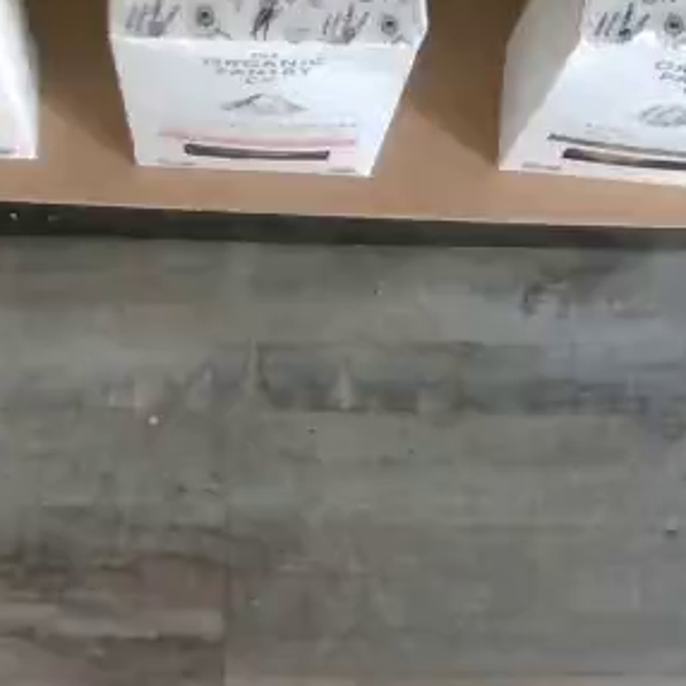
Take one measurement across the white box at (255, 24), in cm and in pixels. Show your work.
Physical size ≈ 12.0 cm
Edge pixels: (111, 18), (424, 31)
Apparent size = √((424 - 111)² + (31 - 18)²) = 313 px
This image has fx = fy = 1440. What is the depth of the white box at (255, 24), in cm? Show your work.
Depth = focal length · physical size / apparent size = 1440 · 12.0 / 313 = 55.2 cm
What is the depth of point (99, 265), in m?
0.796
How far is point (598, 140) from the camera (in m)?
0.676
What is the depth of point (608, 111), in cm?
63.6
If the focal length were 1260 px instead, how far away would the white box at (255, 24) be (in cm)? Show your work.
Depth = focal length · physical size / apparent size = 1260 · 12.0 / 313 = 48.3 cm
